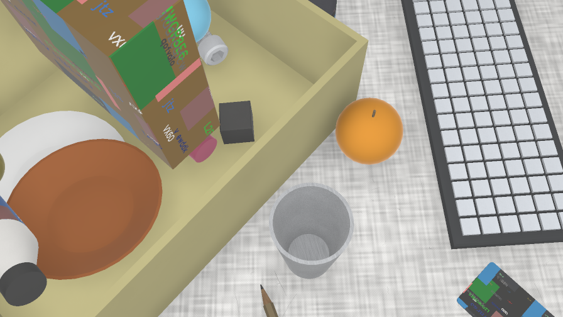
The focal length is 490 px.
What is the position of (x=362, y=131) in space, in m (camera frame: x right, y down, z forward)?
(0.077, -0.026, 0.467)

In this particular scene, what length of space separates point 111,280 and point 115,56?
0.846 ft

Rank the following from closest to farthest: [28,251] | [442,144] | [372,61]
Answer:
[28,251] < [442,144] < [372,61]

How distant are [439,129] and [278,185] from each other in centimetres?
17.9

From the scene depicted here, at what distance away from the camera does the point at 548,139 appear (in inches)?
19.93

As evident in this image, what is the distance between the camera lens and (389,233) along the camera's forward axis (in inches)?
19.12

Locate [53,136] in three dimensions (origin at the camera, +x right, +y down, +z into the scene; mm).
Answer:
(-246, -23, 529)

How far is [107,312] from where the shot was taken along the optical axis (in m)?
0.359

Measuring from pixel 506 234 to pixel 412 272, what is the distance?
0.096 meters

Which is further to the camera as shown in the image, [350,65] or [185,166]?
[185,166]

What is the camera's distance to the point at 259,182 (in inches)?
17.49

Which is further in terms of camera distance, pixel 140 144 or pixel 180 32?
pixel 140 144

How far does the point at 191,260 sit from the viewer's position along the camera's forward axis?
1.424 feet

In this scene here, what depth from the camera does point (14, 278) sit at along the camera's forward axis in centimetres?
35.8

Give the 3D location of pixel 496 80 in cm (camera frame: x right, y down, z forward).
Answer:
(23.3, -8.4, 53.3)

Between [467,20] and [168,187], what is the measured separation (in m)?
0.387

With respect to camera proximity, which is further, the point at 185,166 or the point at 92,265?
the point at 185,166

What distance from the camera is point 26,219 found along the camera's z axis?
46.5 cm

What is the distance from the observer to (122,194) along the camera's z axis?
19.15 inches

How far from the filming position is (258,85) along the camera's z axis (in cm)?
55.7

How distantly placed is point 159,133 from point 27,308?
229mm

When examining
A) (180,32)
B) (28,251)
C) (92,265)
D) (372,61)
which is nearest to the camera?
(180,32)

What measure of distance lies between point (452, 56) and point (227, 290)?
35.0cm
